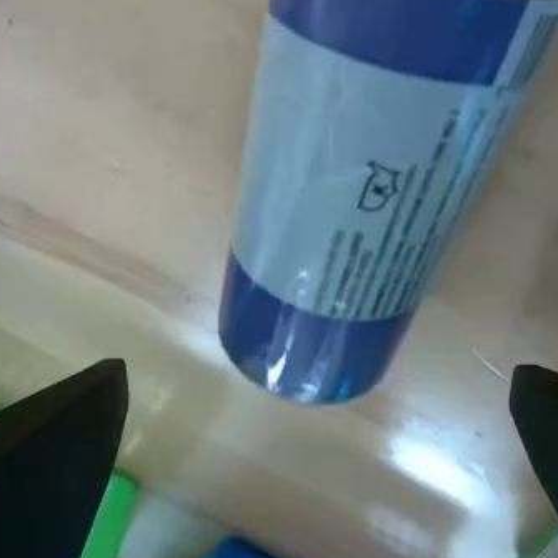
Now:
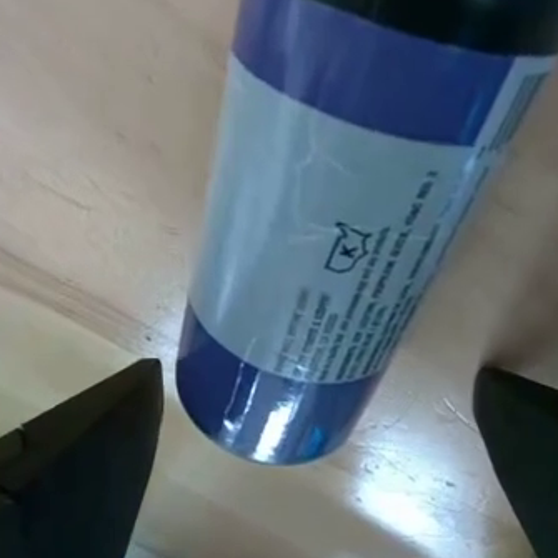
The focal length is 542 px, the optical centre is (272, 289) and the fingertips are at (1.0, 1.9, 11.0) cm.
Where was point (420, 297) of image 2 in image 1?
[446, 236]
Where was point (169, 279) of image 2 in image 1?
[206, 240]
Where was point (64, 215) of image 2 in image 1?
[109, 180]
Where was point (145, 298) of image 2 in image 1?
[185, 261]
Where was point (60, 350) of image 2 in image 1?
[105, 316]
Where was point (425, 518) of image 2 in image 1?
[455, 469]
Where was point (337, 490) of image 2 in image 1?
[370, 443]
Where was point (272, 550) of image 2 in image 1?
[307, 508]
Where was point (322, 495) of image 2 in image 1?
[355, 449]
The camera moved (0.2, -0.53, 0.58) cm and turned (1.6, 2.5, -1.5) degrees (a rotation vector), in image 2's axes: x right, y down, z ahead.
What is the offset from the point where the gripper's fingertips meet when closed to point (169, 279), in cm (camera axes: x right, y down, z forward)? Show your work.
Same point in image 1: (206, 240)
Lens distortion: small
Without the rotation = (206, 240) rotated by (-1.6, -2.5, 1.5) degrees = (183, 253)
Shift in y = 253 - 279 = -26 px
Pixels from centre = 253 - 289 = -36 px
Depth = (focal length * move down - pixels from centre * move ahead) / shift = (542 * (-0.53) - (-36) * 0.58) / (-26) = (-287.26 - (-20.88)) / (-26) = -266.38 / (-26) = 10.2 cm
Right of the camera = (x - centre x) * depth / focal length = (169 - 272) * 10.2 / 542 = -1.9 cm
Down from the camera = (y - centre y) * depth / focal length = (279 - 289) * 10.2 / 542 = -0.2 cm
Offset = (right, down, depth) - fingertips = (-1.9, -0.2, 10.2) - (1.0, 1.9, 11.0) = (-2.9, -2.1, -0.8) cm
Between the fingers? no
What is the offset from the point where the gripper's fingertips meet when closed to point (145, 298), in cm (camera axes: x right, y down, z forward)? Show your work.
Same point in image 1: (185, 261)
Lens distortion: small
Without the rotation = (185, 261) rotated by (-1.6, -2.5, 1.5) degrees = (161, 273)
Shift in y = 273 - 298 = -25 px
Pixels from centre = 273 - 289 = -16 px
Depth = (focal length * move down - pixels from centre * move ahead) / shift = (542 * (-0.53) - (-16) * 0.58) / (-25) = (-287.26 - (-9.28)) / (-25) = -277.98 / (-25) = 11.1 cm
Right of the camera = (x - centre x) * depth / focal length = (145 - 272) * 11.1 / 542 = -2.6 cm
Down from the camera = (y - centre y) * depth / focal length = (298 - 289) * 11.1 / 542 = 0.2 cm
Offset = (right, down, depth) - fingertips = (-2.6, 0.2, 11.1) - (1.0, 1.9, 11.0) = (-3.6, -1.7, 0.1) cm
Between the fingers? maybe
